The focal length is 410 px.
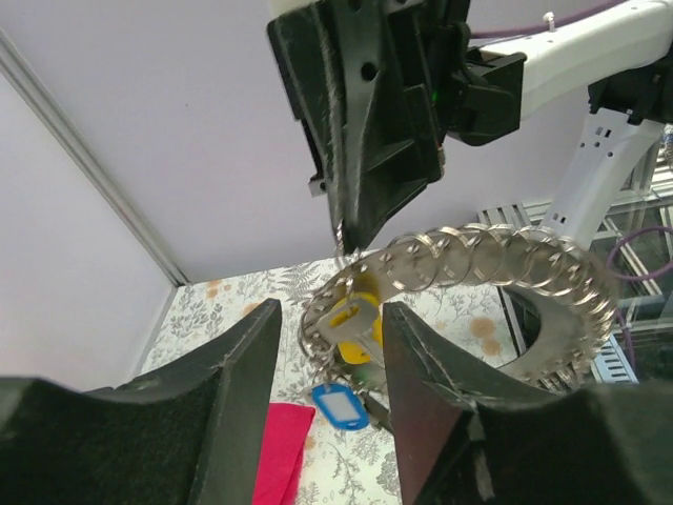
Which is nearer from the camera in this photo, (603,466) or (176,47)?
(603,466)

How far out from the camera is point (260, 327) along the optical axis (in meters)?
0.11

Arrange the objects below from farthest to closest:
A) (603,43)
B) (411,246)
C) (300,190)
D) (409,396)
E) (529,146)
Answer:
1. (300,190)
2. (529,146)
3. (603,43)
4. (411,246)
5. (409,396)

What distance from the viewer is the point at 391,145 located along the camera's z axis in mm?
204

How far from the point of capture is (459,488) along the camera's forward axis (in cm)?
6.6

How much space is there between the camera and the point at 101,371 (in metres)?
0.77

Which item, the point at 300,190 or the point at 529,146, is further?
the point at 300,190

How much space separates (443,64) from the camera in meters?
0.28

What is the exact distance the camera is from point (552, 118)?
0.72 meters

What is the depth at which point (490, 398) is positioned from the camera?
6.5 centimetres

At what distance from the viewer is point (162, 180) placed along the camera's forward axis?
84.6 cm

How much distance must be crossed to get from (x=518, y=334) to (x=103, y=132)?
0.83 meters

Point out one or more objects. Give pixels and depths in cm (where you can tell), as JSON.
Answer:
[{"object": "keyring", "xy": [315, 302]}, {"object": "blue-headed key", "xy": [340, 404]}, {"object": "yellow-headed key", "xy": [351, 319], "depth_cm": 16.9}]

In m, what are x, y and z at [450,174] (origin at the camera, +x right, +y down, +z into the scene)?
(0.219, -0.165, 0.802)

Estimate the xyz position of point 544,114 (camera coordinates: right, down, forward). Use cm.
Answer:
(36.1, -25.3, 71.2)

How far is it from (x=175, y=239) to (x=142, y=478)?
0.97 metres

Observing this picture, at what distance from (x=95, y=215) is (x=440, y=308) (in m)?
0.70

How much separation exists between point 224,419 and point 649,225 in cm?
89.4
